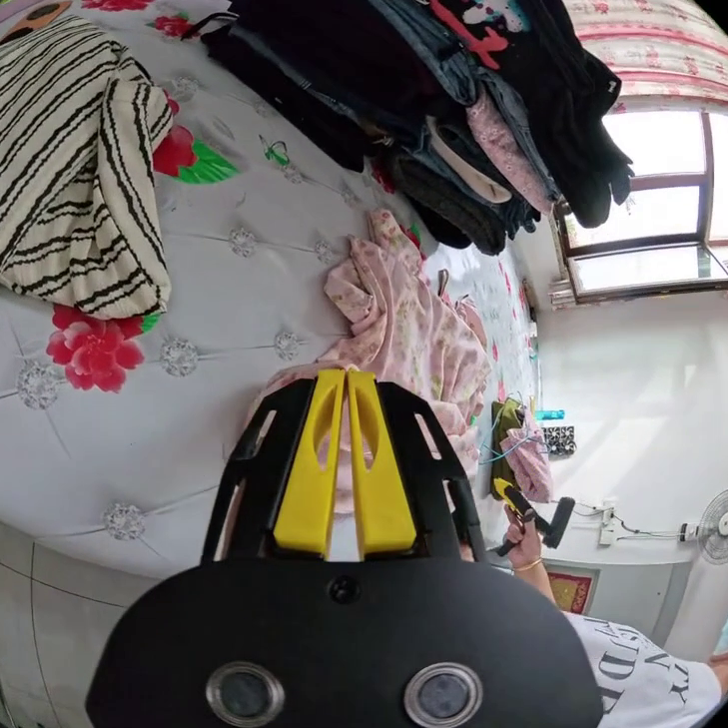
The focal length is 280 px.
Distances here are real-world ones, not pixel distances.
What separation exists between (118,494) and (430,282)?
0.702m

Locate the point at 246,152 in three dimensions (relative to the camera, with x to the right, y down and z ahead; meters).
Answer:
(-0.153, -0.283, 0.291)

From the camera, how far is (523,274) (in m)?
2.248

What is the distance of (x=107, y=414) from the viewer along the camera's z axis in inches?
6.58

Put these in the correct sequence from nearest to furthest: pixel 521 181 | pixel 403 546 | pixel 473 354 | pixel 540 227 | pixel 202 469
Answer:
pixel 403 546 < pixel 202 469 < pixel 521 181 < pixel 473 354 < pixel 540 227

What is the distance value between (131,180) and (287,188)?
0.227 meters

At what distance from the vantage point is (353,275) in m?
0.405

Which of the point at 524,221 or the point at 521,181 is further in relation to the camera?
the point at 524,221

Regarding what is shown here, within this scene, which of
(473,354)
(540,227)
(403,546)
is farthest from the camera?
(540,227)

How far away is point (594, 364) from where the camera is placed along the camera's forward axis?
2033mm

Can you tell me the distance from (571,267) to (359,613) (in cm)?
288.4

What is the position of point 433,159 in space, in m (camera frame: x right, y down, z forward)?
(0.156, -0.444, 0.509)

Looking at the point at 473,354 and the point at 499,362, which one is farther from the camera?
the point at 499,362

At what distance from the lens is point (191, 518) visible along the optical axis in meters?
0.206

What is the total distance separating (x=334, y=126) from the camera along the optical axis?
0.389 metres

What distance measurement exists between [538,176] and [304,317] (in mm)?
567

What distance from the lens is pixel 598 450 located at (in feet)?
5.787

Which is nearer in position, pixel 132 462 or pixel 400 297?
pixel 132 462

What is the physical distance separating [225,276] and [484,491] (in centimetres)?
101.7

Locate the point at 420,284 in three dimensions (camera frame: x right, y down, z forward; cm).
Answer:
(11.3, -15.8, 53.9)

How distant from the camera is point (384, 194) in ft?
1.821

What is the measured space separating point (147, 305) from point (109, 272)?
1.73 inches

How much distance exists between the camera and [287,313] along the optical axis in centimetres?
33.2
